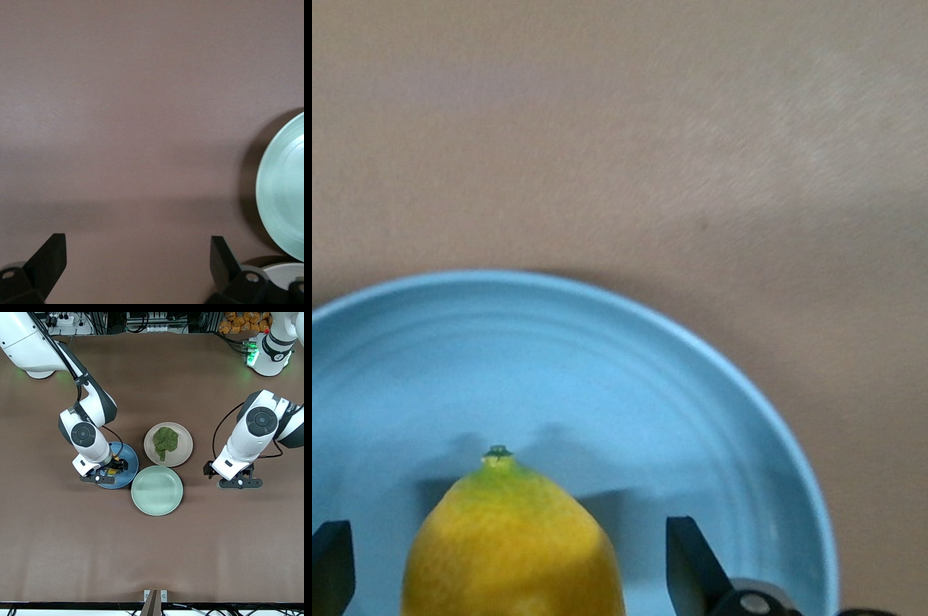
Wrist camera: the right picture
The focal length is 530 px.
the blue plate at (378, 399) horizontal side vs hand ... left
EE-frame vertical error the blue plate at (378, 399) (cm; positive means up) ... 3.9
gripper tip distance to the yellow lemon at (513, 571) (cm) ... 4.4
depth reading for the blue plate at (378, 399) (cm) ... 16.2
